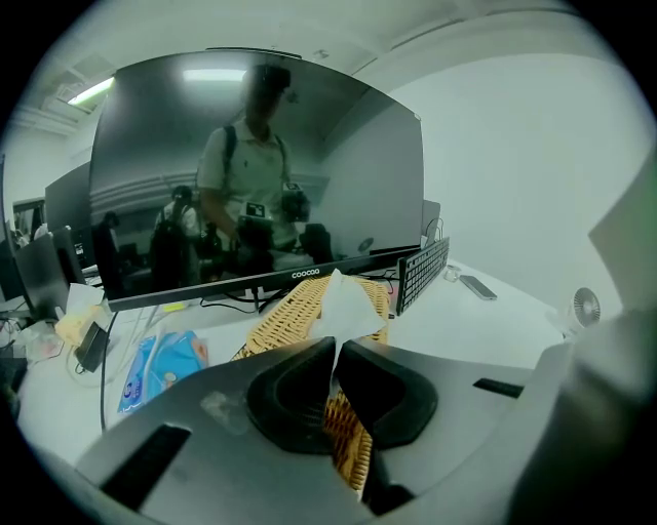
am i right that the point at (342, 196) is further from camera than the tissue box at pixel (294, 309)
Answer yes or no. yes
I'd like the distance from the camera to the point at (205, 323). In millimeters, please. I'd say 250 mm.
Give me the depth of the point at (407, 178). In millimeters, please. Approximately 291 mm.
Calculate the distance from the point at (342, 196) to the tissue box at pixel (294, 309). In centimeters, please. 17.8 cm or so.
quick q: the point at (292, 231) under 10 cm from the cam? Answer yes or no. no
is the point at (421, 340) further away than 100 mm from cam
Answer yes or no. yes
